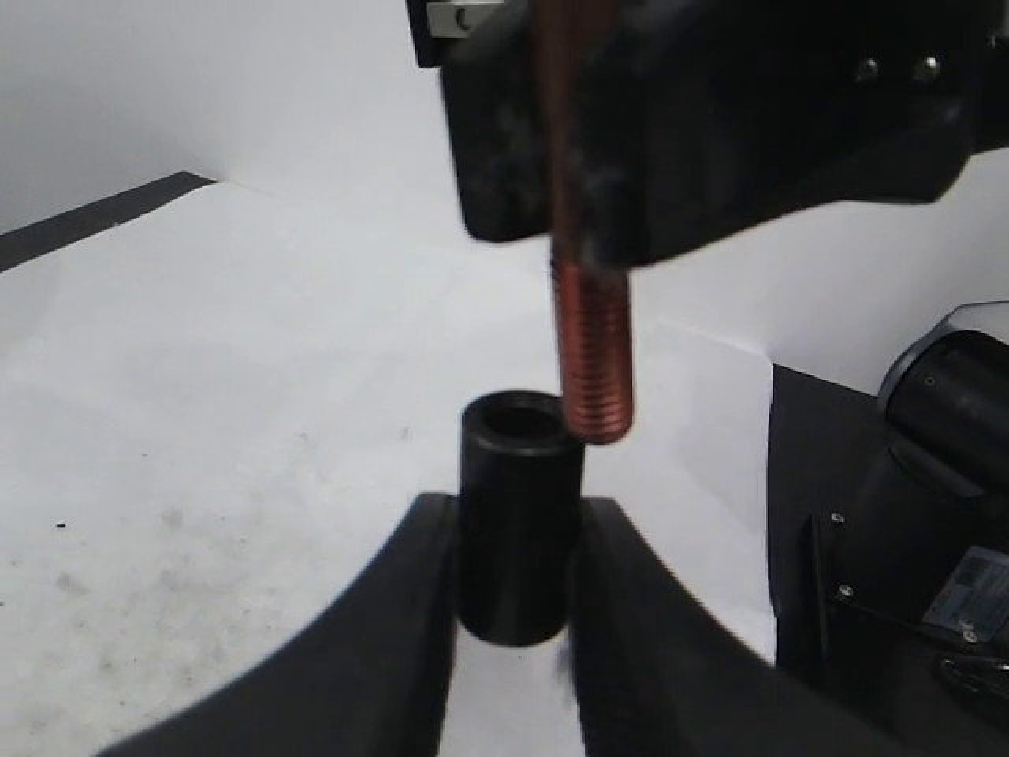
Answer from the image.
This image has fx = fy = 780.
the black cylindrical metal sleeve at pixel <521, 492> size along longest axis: 1.5 inches
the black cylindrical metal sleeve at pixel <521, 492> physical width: 0.7 inches
